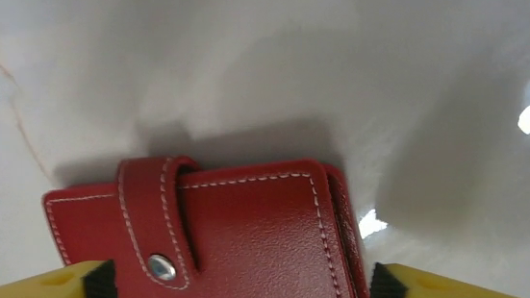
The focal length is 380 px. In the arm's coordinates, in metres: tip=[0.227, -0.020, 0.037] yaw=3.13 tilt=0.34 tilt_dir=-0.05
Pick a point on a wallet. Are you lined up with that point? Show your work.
Wallet: at (250, 246)
Spot straight below the gripper: (258, 248)
Error right in the picture ≈ -0.002 m
Error up in the picture ≈ 0.000 m
Picture right, in the arm's axes = (cos(yaw), sin(yaw)) = (cos(3.13), sin(3.13)) = (-1.000, 0.012)
Picture up, in the arm's axes = (-sin(yaw), cos(yaw)) = (-0.012, -1.000)
Move = error right · picture right + error up · picture up = -0.002 · (-1.000, 0.012) + 0.000 · (-0.012, -1.000) = (0.002, 0.000) m
New position = tip + move = (0.227, -0.020) + (0.002, 0.000) = (0.229, -0.020) m
Length of the move = √(0.002² + 0.000²) = 0.002 m
Lined up (within 0.02 m)? 0.002 < 0.02, so yes
